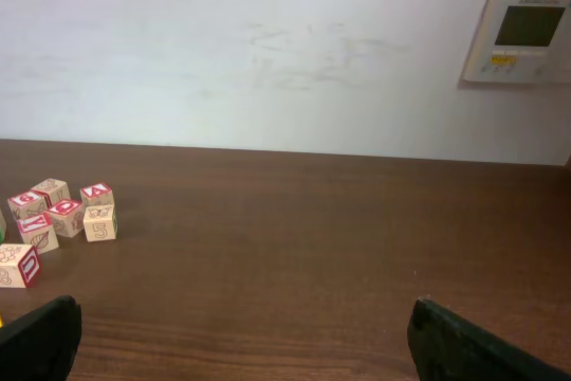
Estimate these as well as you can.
Looking at this frame, how far are the fingertips from the pale beige block located at 99,215 (centimetres)? Answer in JSON.
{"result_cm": 33.7}
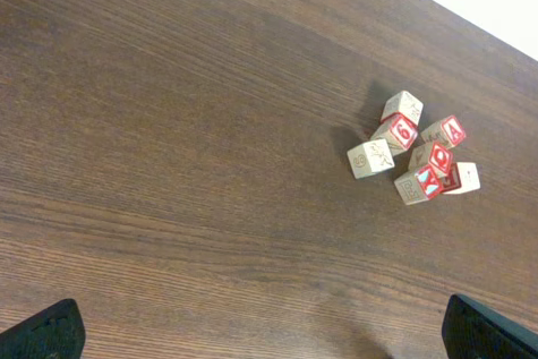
Looking at this frame, how far are the fingertips from the block located at 369,156 (centimetres)? Answer in JSON.
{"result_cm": 29.6}
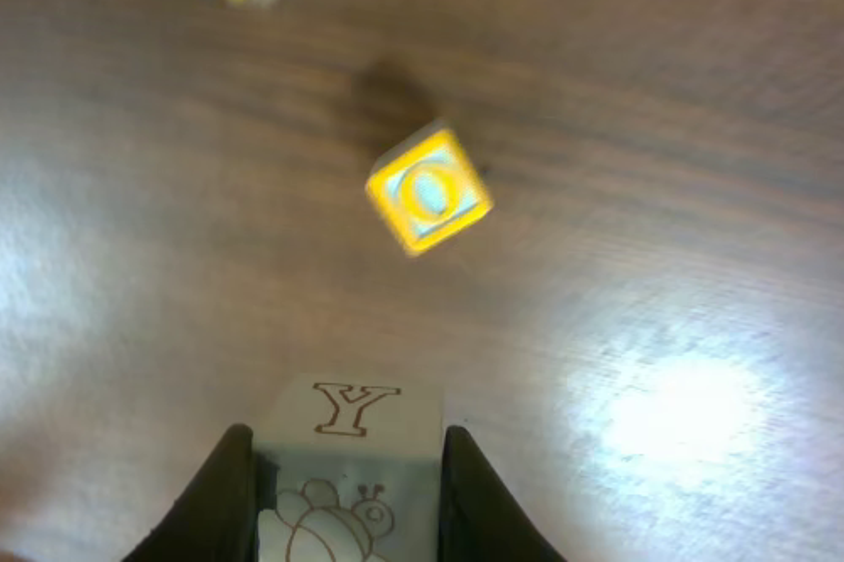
Looking at this frame, how far are the fingertips from the block located at 348,436 (centimetres)? Answer in JSON.
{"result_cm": 1.2}
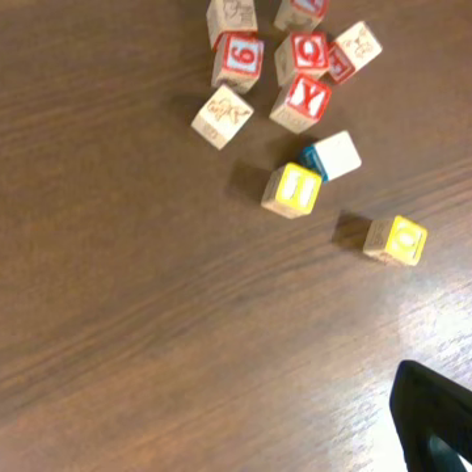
Looking at this frame, how far are the fingertips from the pale beige block located at 239,20 (centimetres)? Answer in JSON.
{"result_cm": 30.3}
